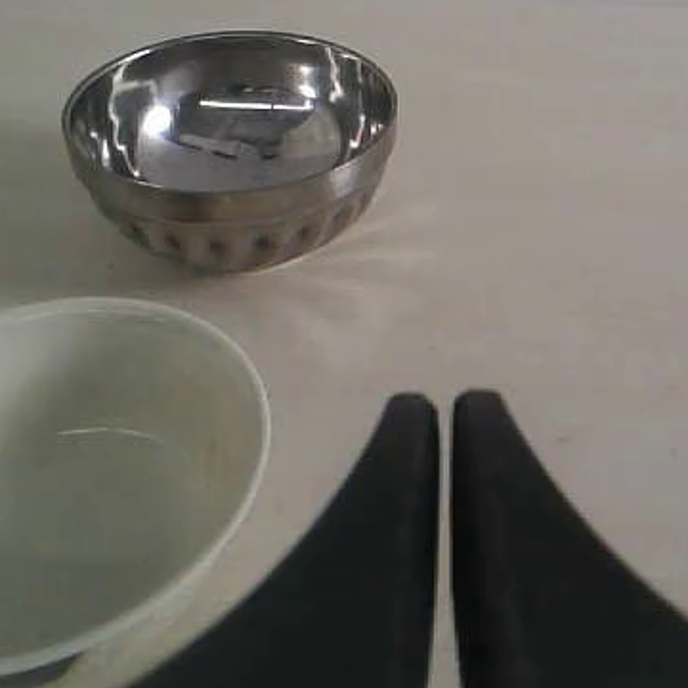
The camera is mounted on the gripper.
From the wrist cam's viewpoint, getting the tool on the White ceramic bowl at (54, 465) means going down.
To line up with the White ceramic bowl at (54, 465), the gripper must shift left.
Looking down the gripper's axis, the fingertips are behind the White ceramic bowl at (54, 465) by 16.4 centimeters.
